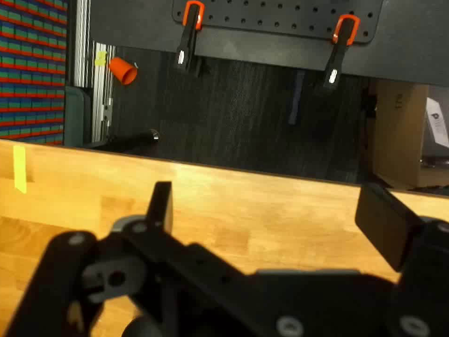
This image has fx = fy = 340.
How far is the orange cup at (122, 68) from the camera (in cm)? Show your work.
Real size ≈ 11.3 cm
Edges: (112, 58), (134, 80)
Size in the image = √((134 − 112)² + (80 − 58)²) = 31 px
Distance from the camera = focal length × real size ÷ size in the image = 340 × 11.3 ÷ 31 = 123.9 cm
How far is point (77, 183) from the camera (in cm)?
63.3
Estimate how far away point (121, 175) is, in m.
0.609
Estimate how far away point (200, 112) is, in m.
1.313
